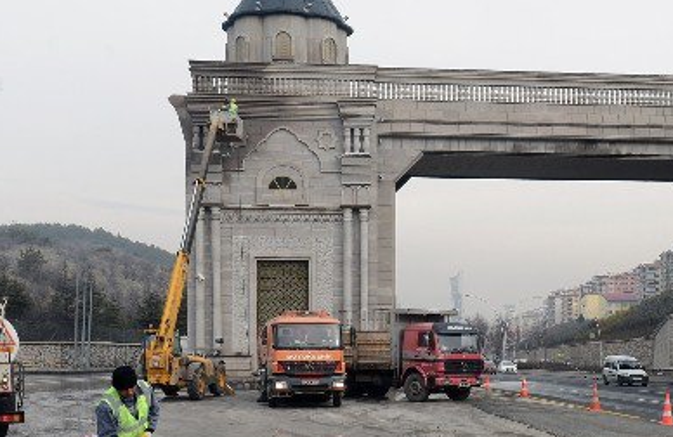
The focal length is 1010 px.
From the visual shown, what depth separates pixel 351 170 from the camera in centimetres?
4175

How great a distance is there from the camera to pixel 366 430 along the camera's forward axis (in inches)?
887

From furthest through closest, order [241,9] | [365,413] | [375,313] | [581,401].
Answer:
[241,9], [375,313], [581,401], [365,413]

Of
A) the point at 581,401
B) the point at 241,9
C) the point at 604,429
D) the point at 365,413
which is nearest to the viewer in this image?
the point at 604,429

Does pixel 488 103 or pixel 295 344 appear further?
pixel 488 103

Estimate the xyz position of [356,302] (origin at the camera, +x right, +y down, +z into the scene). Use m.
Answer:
(0.83, 3.47, 41.63)

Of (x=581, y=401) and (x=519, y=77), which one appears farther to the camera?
(x=519, y=77)

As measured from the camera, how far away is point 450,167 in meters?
47.2

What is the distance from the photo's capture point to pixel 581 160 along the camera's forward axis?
4461cm

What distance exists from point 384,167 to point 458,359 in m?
13.1

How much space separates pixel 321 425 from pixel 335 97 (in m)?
20.7

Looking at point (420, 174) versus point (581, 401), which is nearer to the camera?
point (581, 401)

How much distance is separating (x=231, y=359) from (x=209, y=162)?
8.05m

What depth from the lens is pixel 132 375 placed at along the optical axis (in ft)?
33.1

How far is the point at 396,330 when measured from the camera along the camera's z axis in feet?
110

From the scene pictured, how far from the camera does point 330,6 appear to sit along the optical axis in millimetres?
52552

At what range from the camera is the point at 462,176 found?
49.9 meters

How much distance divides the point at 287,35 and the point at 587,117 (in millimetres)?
16043

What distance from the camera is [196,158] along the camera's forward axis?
41290 millimetres

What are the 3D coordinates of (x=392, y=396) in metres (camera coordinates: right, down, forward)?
(1.96, 6.18, 34.96)

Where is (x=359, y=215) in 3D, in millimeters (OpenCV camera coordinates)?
(973, -106, 41737)

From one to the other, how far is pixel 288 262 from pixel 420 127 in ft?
25.8

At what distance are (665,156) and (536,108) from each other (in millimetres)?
6149
